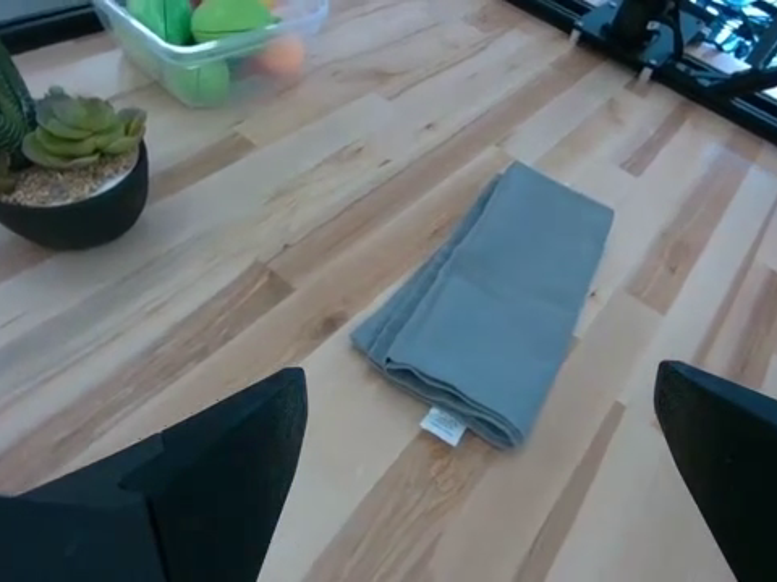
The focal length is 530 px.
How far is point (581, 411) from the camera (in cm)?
35.9
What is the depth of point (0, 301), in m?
0.33
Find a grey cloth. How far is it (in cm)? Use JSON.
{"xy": [467, 337], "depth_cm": 35.4}
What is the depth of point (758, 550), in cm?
7.7
